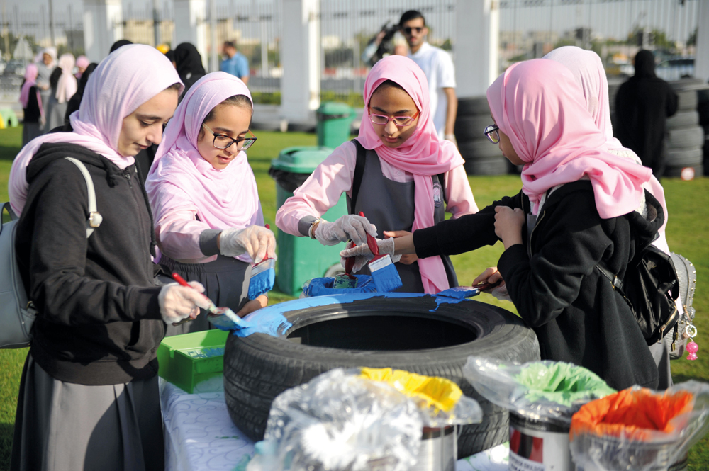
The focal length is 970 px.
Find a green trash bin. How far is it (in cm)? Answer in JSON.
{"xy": [303, 248], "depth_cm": 475.3}
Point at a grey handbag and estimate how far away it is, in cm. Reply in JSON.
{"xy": [686, 300], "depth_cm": 243.9}
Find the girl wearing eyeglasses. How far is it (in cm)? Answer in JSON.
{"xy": [558, 226], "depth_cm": 205.4}
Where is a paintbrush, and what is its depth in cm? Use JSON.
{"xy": [382, 268], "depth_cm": 249.1}
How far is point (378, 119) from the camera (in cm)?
277.7
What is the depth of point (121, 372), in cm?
221.9
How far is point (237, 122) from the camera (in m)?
2.821
